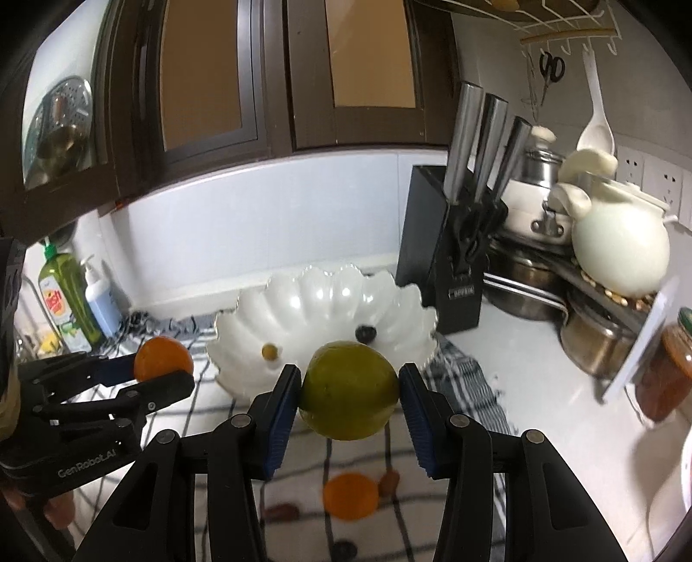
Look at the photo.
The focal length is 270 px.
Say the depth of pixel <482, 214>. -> 10.2in
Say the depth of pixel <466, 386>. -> 11.4in
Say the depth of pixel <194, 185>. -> 14.3in
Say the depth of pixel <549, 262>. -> 11.5in
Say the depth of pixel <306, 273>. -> 17.0in
